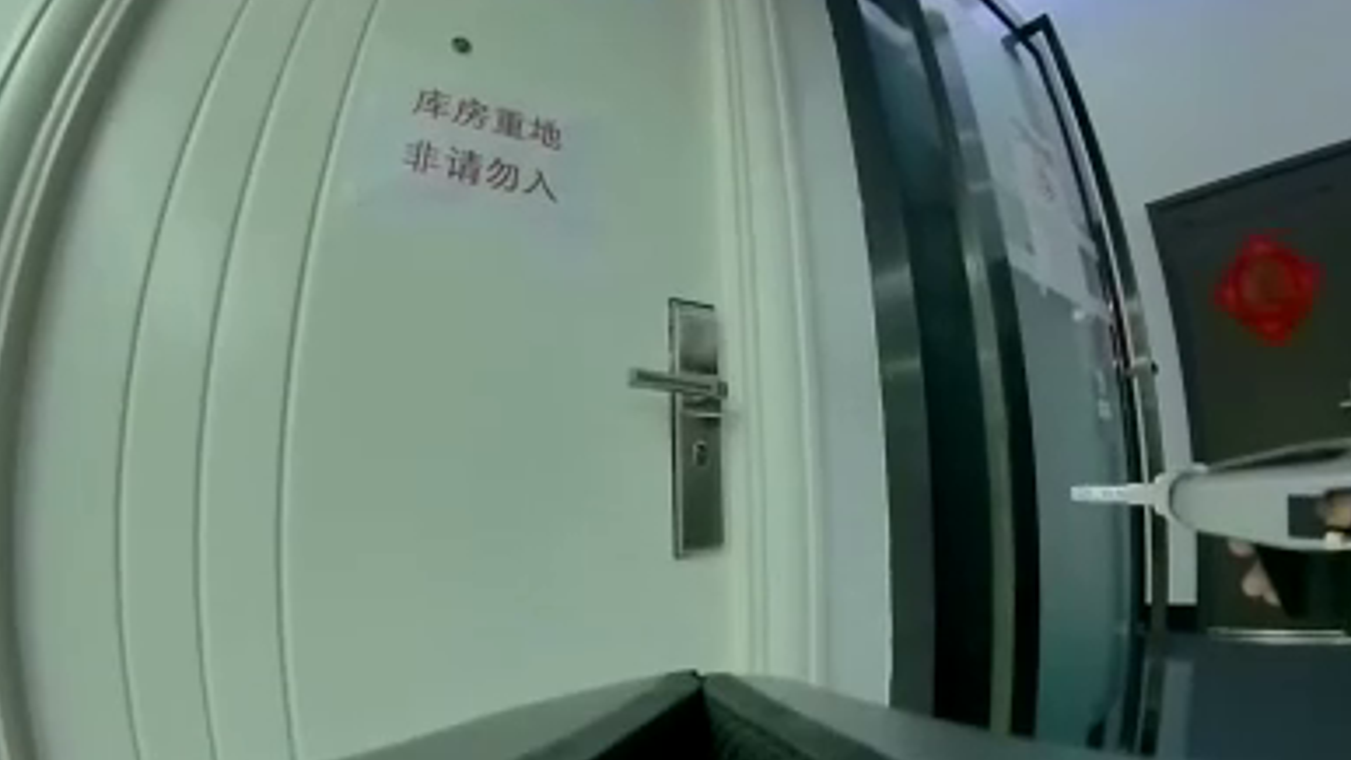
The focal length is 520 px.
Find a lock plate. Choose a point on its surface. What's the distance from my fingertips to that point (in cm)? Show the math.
Where the fingertips would meet: pixel (742, 649), depth: about 11.0 cm
Lock plate: pixel (694, 425), depth: about 69.1 cm
Forward = object depth - fingertip depth = 69.1 - 11.0 = 58.1 cm
Right of the fingertips: about -2.3 cm
Down from the fingertips: about -2.9 cm
Total distance = sqrt(forward^2 + right^2 + down^2) = sqrt(58.1^2 + (-2.3)^2 + (-2.9)^2) = 58.2 cm
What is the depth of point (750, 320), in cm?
75.5
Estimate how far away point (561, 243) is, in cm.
63.4
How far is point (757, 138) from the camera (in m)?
0.834
